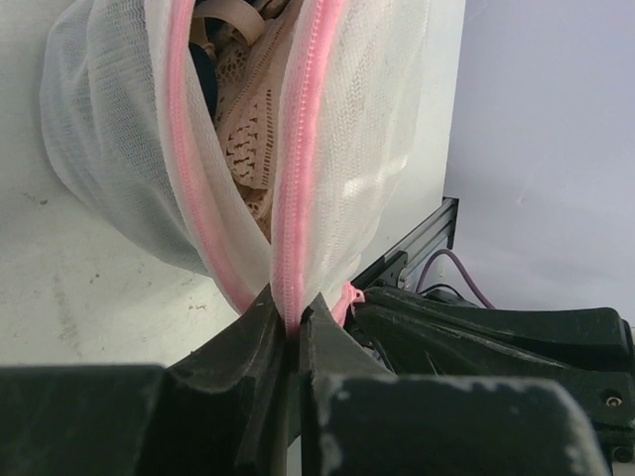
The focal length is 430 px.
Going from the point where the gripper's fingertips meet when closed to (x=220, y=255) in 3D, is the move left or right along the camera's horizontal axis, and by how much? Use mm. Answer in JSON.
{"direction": "left", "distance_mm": 21}

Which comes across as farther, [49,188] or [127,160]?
[49,188]

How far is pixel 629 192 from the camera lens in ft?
1.89

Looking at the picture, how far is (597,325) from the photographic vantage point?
7.99 inches

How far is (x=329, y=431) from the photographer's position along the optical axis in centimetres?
3.0

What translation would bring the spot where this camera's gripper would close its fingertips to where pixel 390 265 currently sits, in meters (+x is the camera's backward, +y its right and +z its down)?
(-0.384, 0.098, 0.015)

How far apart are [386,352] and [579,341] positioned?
0.291 feet

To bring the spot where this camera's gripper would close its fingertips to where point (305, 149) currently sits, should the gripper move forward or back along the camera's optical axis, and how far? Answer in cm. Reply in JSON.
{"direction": "back", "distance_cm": 4.6}

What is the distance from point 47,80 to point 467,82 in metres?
0.60

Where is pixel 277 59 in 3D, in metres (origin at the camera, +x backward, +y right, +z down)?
(-0.164, -0.015, -0.068)

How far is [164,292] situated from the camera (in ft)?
0.82

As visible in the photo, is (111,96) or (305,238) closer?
(305,238)

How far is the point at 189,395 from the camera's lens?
0.04 metres

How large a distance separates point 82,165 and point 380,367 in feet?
0.49

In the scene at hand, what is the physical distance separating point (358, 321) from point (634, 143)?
0.54 m

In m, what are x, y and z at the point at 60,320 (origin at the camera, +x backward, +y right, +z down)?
(-0.201, -0.123, 0.040)

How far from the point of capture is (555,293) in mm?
678

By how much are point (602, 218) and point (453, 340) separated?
0.53 m

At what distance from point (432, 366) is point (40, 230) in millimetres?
188

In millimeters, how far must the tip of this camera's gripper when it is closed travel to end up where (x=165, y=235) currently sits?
65

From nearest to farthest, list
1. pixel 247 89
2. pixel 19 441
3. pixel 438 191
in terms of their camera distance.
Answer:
pixel 19 441, pixel 247 89, pixel 438 191

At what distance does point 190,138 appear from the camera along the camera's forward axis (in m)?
0.12

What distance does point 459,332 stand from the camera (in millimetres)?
207

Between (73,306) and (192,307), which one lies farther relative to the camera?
(192,307)

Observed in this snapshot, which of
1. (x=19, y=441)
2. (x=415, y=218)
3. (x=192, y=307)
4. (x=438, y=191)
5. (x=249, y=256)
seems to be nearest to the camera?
(x=19, y=441)

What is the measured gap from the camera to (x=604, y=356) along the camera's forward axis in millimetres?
197

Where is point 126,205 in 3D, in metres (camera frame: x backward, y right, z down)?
(-0.172, -0.077, -0.013)
